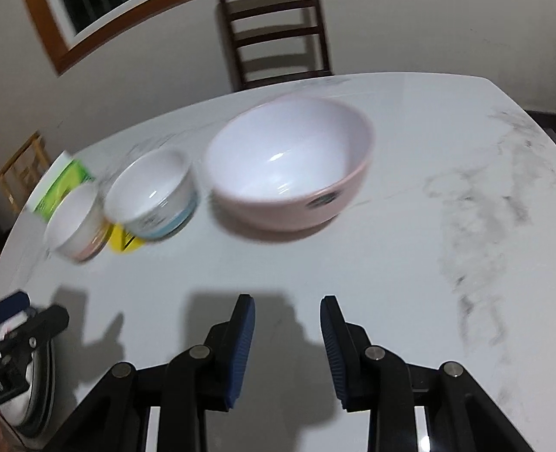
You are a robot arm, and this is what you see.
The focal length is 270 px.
[INFO] camera-to-point <342, 306> distance: 202 millimetres.
[INFO] camera-to-point <262, 248> distance: 253 millimetres.
[INFO] camera-to-point <275, 238> distance: 256 millimetres.
[INFO] camera-to-point <377, 427> distance: 47 millimetres.
[INFO] camera-to-point <350, 398> distance: 63 millimetres.
[INFO] camera-to-point <110, 279> distance: 272 millimetres.
